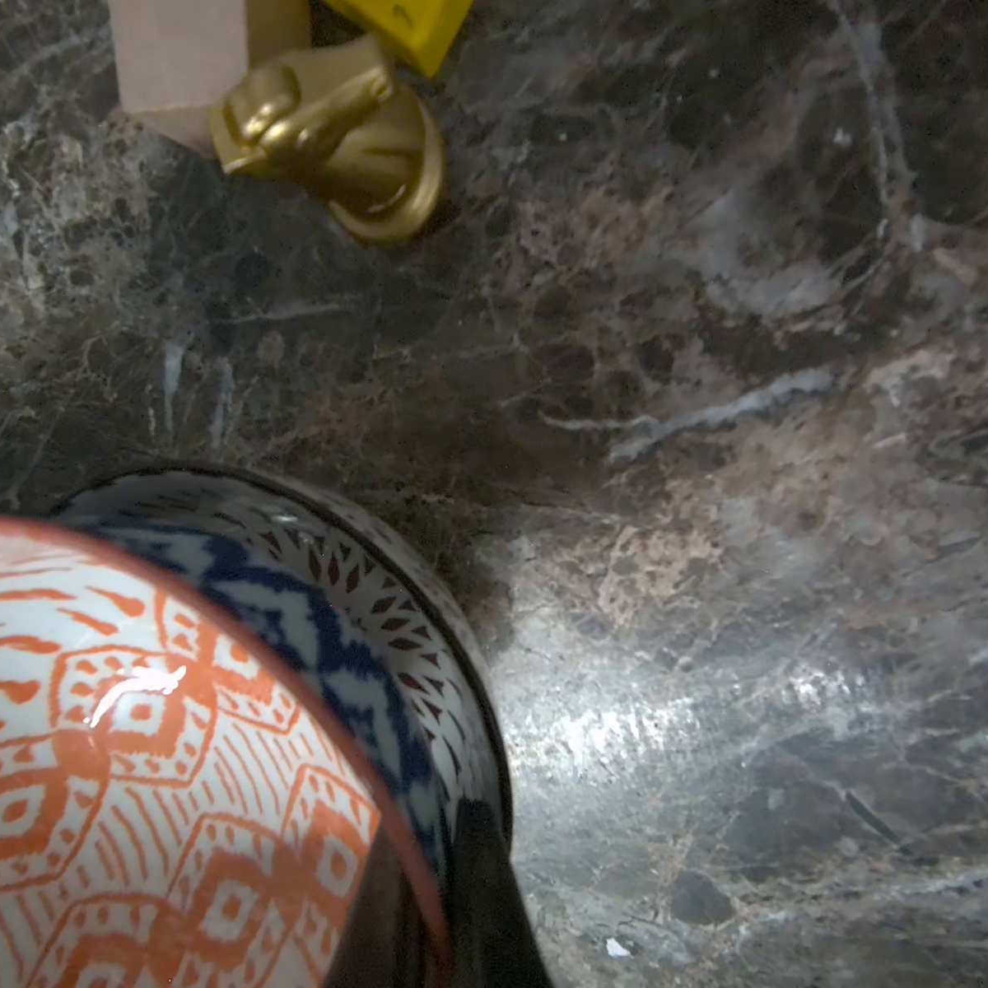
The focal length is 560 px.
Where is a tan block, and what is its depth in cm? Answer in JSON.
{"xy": [187, 46], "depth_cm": 10.8}
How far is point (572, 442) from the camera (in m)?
0.136
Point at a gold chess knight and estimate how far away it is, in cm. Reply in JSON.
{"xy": [319, 121], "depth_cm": 9.0}
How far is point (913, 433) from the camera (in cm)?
11.8
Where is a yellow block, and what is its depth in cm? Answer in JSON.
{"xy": [412, 35], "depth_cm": 11.2}
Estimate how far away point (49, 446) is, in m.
0.177
